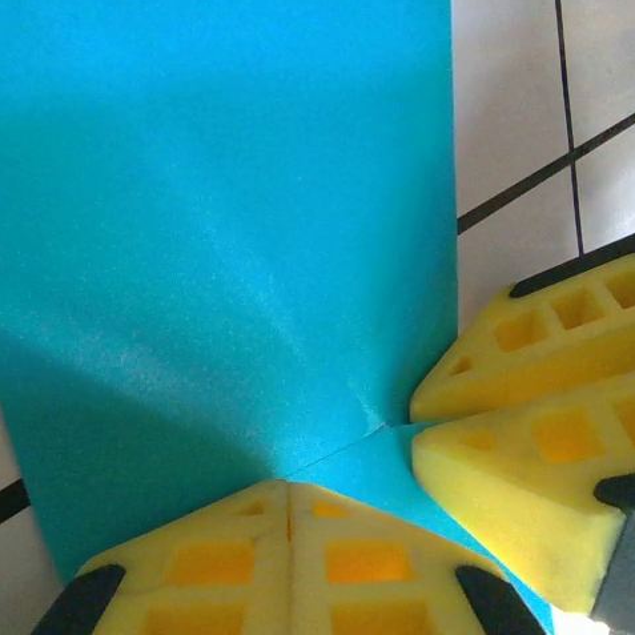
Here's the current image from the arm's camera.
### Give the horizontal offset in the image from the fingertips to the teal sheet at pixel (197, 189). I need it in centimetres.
About 1.3 cm left.

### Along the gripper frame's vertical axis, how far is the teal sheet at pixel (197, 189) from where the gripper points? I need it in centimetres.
Move 5.4 cm up.

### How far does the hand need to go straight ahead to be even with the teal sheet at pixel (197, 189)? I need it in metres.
0.011 m from the fingertips.

